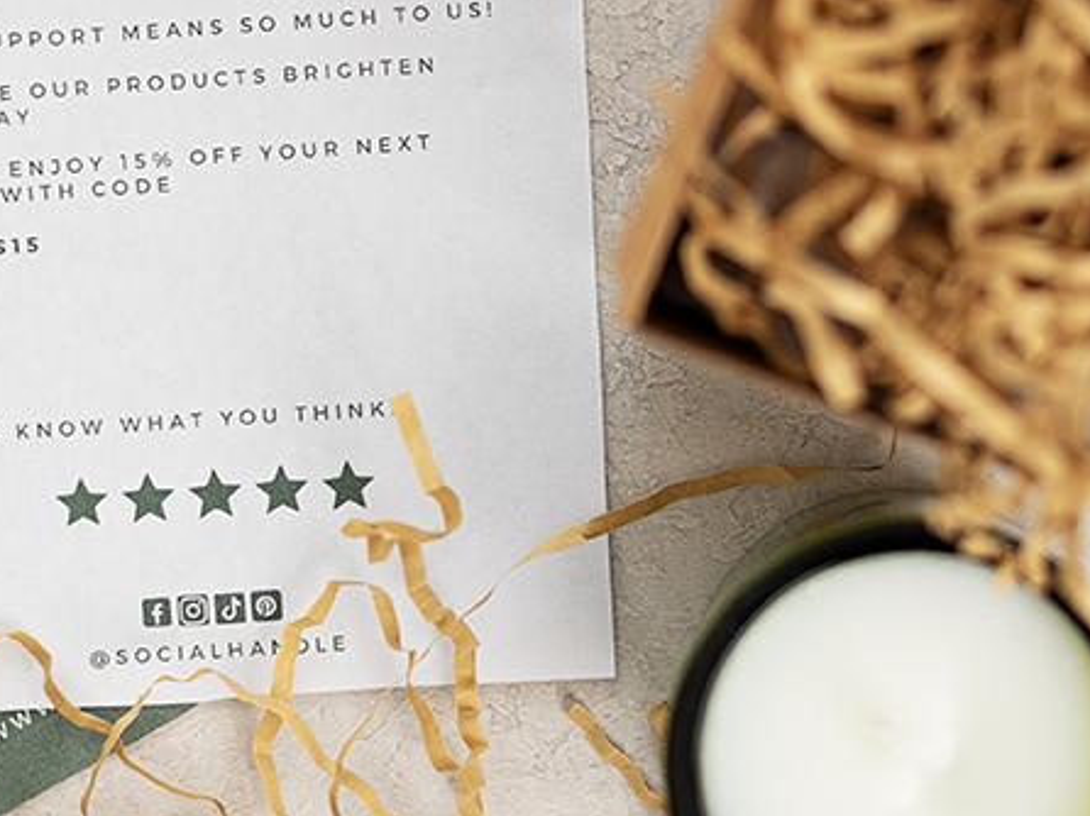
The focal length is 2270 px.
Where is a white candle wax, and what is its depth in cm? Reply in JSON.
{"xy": [912, 763], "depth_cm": 30.8}
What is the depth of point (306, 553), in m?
0.349
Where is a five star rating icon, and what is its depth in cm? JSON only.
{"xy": [206, 494], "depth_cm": 34.9}
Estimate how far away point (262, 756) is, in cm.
34.5
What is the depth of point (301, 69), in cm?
34.5
